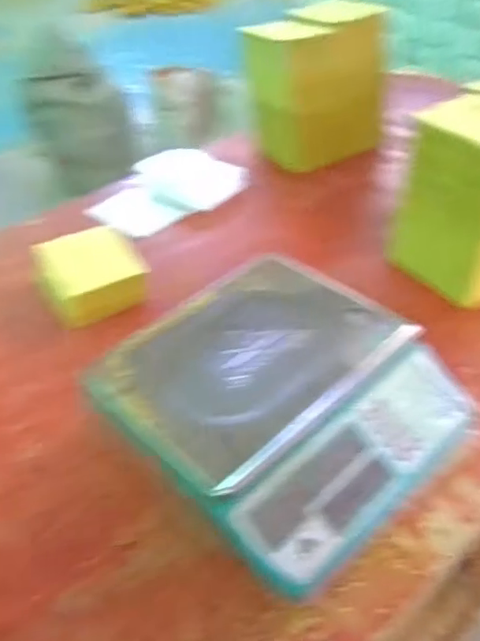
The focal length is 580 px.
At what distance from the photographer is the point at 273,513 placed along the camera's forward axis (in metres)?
0.499

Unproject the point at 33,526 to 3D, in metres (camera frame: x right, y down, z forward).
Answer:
(-0.210, 0.209, 0.582)

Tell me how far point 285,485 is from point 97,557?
20.6cm

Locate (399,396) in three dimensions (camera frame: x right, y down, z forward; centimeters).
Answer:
(16.5, 7.9, 59.0)

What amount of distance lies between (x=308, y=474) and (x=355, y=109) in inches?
30.20

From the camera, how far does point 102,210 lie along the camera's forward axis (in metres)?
1.056

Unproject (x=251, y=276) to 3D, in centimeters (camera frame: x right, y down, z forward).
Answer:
(1.5, -5.3, 70.3)

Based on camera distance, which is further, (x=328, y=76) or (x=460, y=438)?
(x=328, y=76)

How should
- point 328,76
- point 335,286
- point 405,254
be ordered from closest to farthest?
point 335,286 < point 405,254 < point 328,76

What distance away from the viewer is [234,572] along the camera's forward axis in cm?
53.7

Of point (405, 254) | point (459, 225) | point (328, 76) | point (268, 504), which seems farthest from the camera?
point (328, 76)

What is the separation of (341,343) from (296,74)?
0.619 m

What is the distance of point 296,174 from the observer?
1.128 metres

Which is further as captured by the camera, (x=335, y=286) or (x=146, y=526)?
(x=335, y=286)

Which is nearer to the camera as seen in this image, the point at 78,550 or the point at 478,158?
the point at 78,550

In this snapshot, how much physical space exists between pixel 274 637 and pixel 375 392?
250 millimetres

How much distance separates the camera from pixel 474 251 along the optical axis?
0.762m

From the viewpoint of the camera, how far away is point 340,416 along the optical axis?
22.23 inches

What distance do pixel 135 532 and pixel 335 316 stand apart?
0.313m

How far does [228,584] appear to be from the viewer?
52.8cm

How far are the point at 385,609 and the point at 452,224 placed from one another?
1.634 ft

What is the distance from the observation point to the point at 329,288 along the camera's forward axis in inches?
26.63

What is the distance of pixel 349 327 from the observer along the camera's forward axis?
63.1 centimetres
